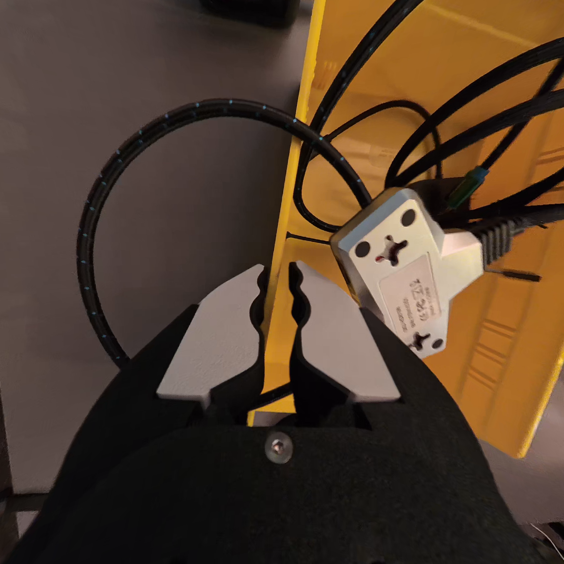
* **farther of the spot at pixel (172, 369) and the white plastic switch box near (397, 268):** the white plastic switch box near (397, 268)
* **farther of the pale rectangular sticker near (410, 297) and the spot at pixel (106, 254):** the spot at pixel (106, 254)
* **farther of the spot at pixel (139, 46) and the spot at pixel (510, 120):** the spot at pixel (139, 46)
